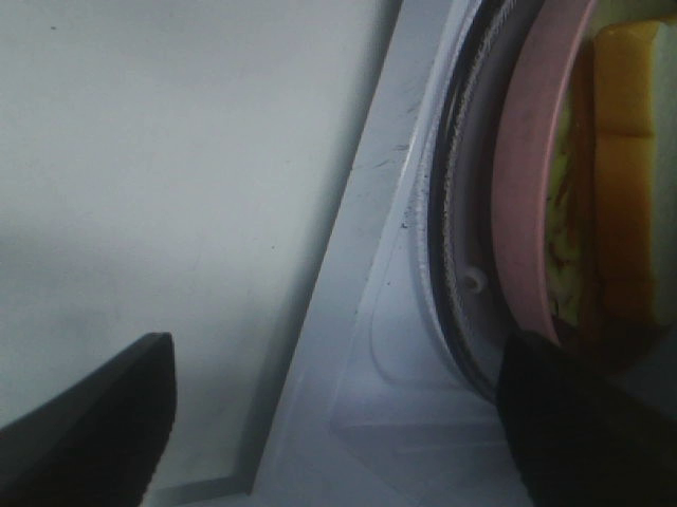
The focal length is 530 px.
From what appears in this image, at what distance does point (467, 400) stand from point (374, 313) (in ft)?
0.27

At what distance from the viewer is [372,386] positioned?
207 mm

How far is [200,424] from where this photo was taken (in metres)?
0.21

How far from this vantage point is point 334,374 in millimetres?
195

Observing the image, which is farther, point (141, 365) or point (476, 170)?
point (476, 170)

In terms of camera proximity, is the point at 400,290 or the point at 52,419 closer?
the point at 52,419

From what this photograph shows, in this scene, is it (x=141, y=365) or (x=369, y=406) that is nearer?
(x=141, y=365)

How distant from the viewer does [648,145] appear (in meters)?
0.20

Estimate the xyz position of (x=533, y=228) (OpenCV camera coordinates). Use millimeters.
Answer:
(70, -1, 189)

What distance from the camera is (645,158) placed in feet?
0.66

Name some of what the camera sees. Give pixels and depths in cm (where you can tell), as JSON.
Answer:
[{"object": "plate", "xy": [529, 189], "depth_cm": 18.9}, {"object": "glass turntable", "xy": [455, 211]}, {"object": "sandwich", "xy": [624, 169], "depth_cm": 20.6}]

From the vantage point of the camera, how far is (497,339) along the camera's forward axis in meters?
0.24

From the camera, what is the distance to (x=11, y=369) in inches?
6.62

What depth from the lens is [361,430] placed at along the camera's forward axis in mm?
205

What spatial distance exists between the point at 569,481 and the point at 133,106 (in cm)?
15.9

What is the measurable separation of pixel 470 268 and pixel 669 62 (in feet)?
0.34

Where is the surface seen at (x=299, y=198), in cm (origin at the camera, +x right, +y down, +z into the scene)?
(-1.6, -1.5, 22.1)

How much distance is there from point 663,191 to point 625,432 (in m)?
0.17
